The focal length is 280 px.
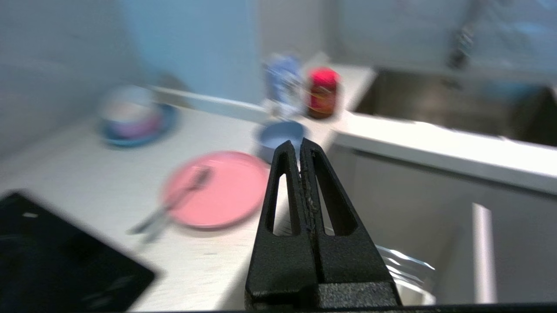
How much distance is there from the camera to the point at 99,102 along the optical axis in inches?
31.19

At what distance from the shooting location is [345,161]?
76.1 centimetres

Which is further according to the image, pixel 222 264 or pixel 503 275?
pixel 503 275

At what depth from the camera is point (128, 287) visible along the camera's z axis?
408 millimetres

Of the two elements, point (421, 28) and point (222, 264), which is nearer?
point (222, 264)

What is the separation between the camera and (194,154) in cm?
67.6

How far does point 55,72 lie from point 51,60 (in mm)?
29

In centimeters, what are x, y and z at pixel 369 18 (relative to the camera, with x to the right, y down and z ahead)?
(34.4, -53.4, 104.3)

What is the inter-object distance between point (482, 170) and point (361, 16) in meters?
0.74

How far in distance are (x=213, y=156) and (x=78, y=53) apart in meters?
0.46

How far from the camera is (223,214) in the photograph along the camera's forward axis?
494 millimetres

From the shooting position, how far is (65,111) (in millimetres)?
722

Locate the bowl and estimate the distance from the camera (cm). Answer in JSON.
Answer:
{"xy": [278, 134], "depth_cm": 66.4}

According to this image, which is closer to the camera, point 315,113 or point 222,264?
point 222,264

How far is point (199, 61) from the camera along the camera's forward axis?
0.76 m

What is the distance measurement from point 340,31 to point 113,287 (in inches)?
42.96

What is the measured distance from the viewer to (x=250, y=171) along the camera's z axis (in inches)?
22.80

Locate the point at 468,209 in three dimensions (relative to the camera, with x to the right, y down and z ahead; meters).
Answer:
(0.466, 0.119, 0.677)
